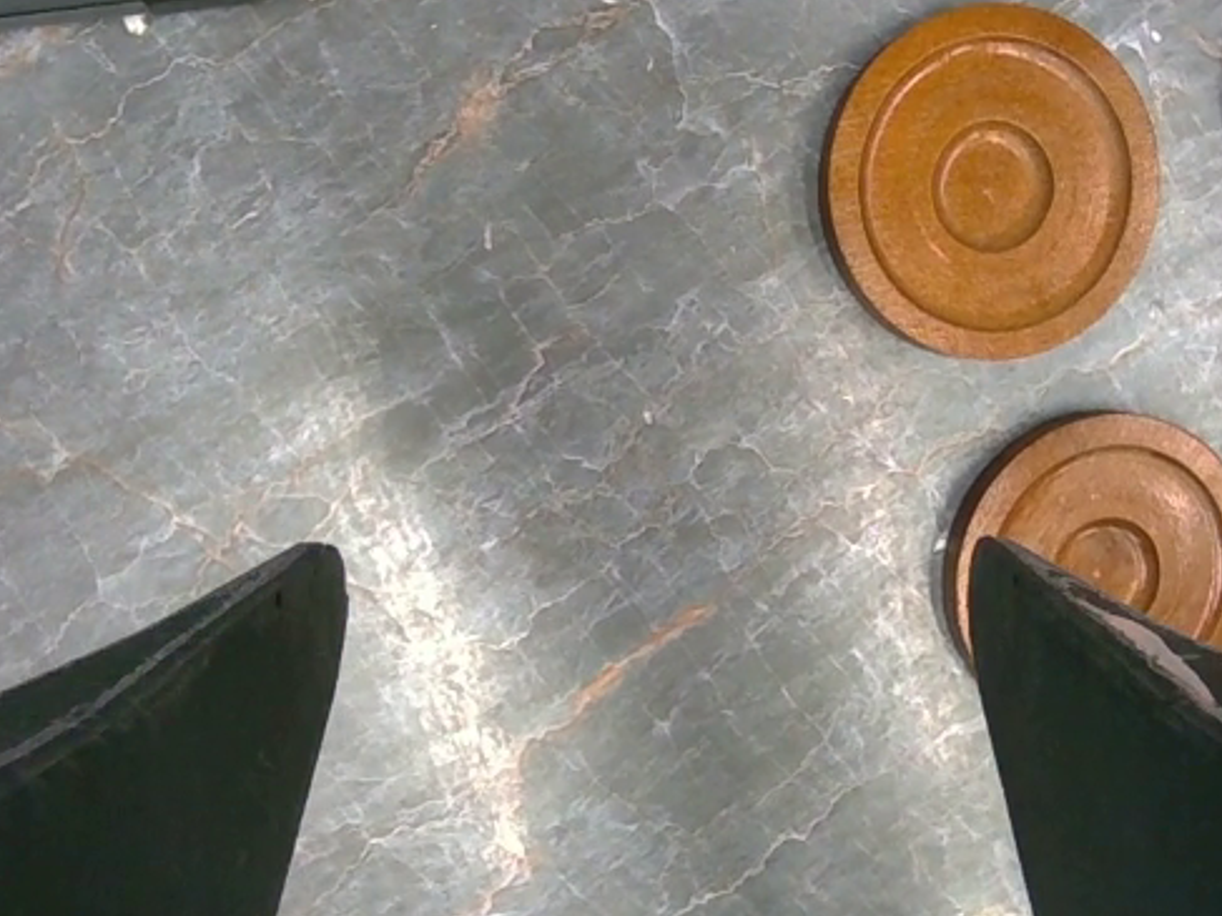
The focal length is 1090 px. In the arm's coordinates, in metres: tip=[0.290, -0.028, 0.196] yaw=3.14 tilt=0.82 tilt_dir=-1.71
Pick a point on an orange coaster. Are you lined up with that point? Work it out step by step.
Orange coaster: at (989, 159)
Spot straight below the gripper: (569, 442)
Error right in the picture ≈ 0.132 m
Error up in the picture ≈ 0.086 m
Picture right, in the arm's axes = (cos(yaw), sin(yaw)) = (cos(3.14), sin(3.14)) = (-1.000, 0.002)
Picture up, in the arm's axes = (-sin(yaw), cos(yaw)) = (-0.002, -1.000)
Move = error right * picture right + error up * picture up = 0.132 * (-1.000, 0.002) + 0.086 * (-0.002, -1.000) = (-0.132, -0.086) m
New position = tip + move = (0.290, -0.028) + (-0.132, -0.086) = (0.158, -0.114) m
Distance to move = sqrt((-0.132)^2 + (-0.086)^2) = 0.158 m
Lined up (within 0.02 m)? 0.158 >= 0.02, so no
